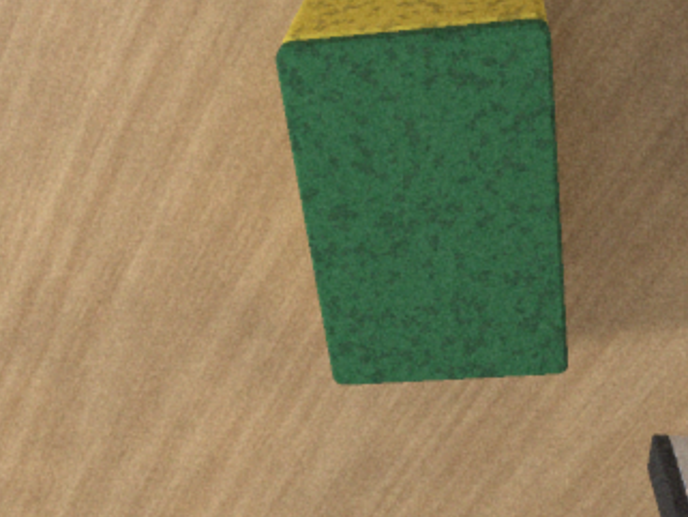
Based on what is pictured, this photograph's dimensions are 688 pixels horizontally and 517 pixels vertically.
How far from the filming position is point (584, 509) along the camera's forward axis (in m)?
0.313

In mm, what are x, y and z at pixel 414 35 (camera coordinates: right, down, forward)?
(14, -45, 199)

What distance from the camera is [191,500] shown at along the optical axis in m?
0.328

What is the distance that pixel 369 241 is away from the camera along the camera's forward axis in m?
0.224

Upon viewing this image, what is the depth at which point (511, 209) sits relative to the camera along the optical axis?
216mm

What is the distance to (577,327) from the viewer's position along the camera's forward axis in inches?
10.94

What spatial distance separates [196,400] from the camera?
1.005 feet

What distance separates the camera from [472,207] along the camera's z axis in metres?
0.217

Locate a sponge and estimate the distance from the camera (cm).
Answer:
[429,179], 21.4 cm

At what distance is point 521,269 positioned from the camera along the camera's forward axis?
0.224 m
